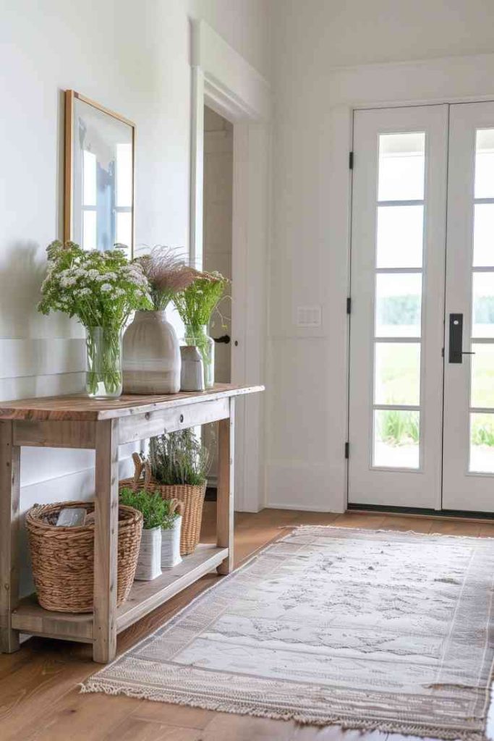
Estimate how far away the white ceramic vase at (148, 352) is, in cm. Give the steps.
Edge pixels: (151, 310), (151, 394)
Physical size ≈ 27.4 cm
Size in pixels = 394 - 310 = 84 px
Focal length ≈ 850 px
Depth = focal length · physical size / size in pixels = 850 · 27.4 / 84 = 277.3 cm
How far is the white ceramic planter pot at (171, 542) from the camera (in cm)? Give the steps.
Edge pixels: (173, 519), (173, 568)
Physical size ≈ 16.8 cm
Size in pixels = 568 - 519 = 49 px
Depth = focal length · physical size / size in pixels = 850 · 16.8 / 49 = 291.4 cm
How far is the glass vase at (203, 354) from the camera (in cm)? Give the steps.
Edge pixels: (200, 325), (200, 390)
Physical size ≈ 24.1 cm
Size in pixels = 390 - 325 = 65 px
Depth = focal length · physical size / size in pixels = 850 · 24.1 / 65 = 315.2 cm
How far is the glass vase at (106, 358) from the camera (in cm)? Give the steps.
Edge pixels: (104, 328), (104, 398)
Physical size ≈ 21.5 cm
Size in pixels = 398 - 328 = 70 px
Depth = focal length · physical size / size in pixels = 850 · 21.5 / 70 = 261.1 cm
